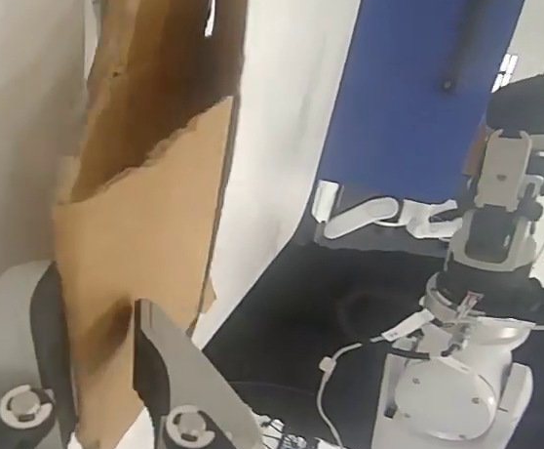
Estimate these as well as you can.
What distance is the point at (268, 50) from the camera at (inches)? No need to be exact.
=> 12
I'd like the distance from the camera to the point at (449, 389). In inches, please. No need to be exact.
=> 17
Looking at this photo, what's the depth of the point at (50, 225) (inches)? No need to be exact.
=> 5
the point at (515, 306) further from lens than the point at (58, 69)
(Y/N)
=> Y
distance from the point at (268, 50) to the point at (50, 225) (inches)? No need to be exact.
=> 8
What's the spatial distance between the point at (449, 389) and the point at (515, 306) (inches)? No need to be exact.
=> 3
